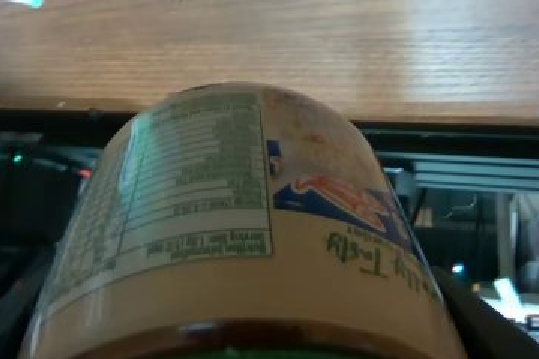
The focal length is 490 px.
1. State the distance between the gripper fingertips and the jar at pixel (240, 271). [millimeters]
approximately 35mm
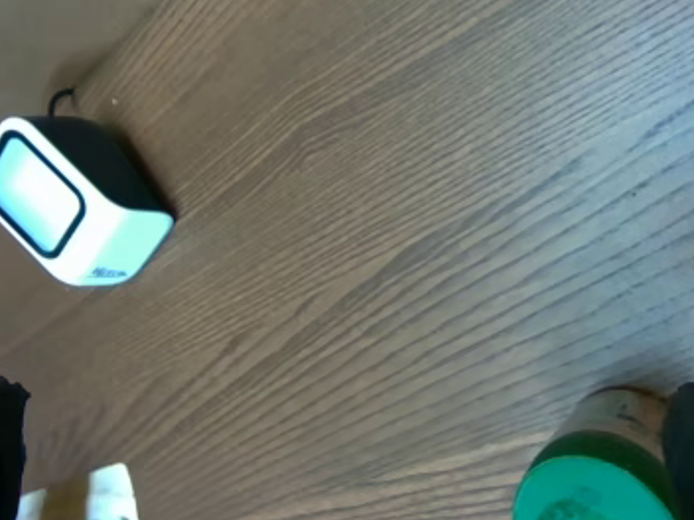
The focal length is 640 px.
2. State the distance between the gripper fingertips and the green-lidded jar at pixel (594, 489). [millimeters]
approximately 193mm
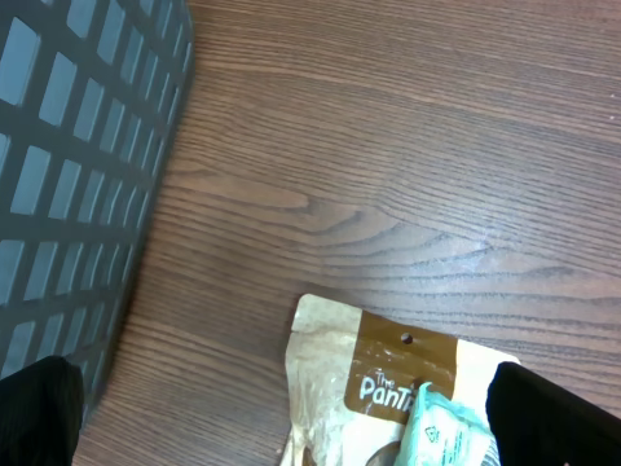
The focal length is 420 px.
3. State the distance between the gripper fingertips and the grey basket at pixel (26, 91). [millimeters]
approximately 128mm
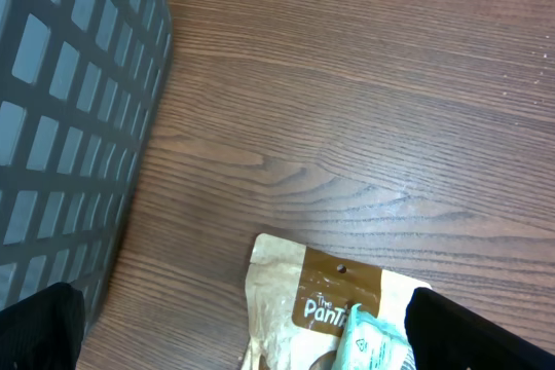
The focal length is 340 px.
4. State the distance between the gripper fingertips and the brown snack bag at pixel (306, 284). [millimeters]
approximately 190mm
